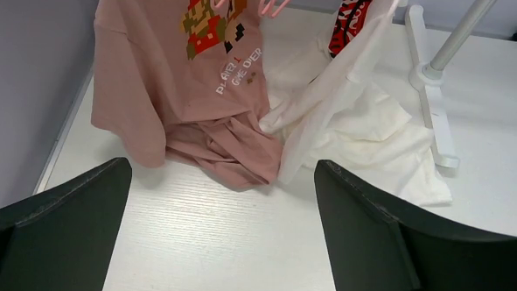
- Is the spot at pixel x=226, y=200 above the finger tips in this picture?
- no
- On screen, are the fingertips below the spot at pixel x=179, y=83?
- yes
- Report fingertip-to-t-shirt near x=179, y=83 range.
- 330 mm
